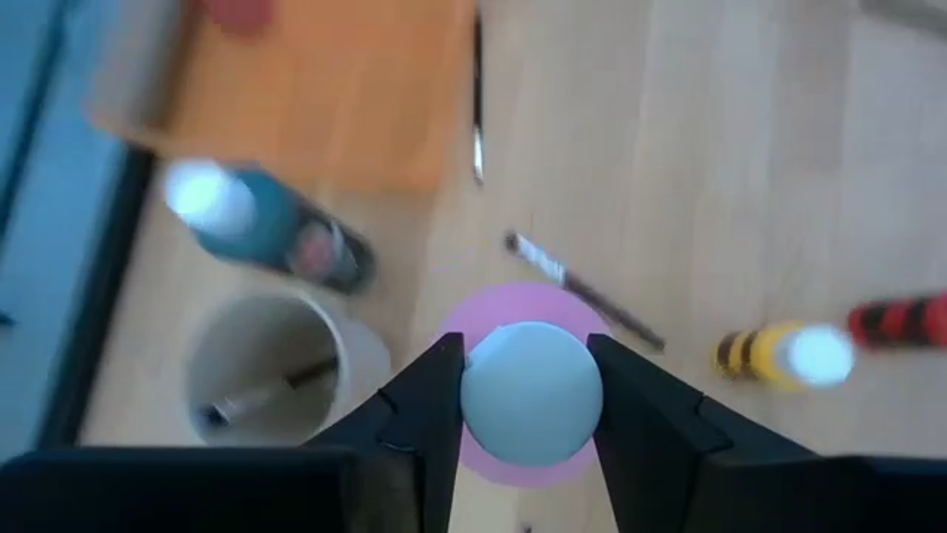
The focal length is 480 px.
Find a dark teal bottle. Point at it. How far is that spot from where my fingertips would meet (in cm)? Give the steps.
Where the fingertips would meet: pixel (522, 355), depth ≈ 11.0 cm
Dark teal bottle: pixel (258, 227), depth ≈ 22.5 cm
Forward = object depth - fingertip depth = 22.5 - 11.0 = 11.5 cm
Right of the fingertips ≈ -11.4 cm
Down from the fingertips ≈ -4.0 cm
Total distance = √(forward² + right² + down²) = √(11.5² + (-11.4)² + (-4.0)²) = 16.7 cm
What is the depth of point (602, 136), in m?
0.357
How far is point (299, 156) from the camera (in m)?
0.383
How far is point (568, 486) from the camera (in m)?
0.317
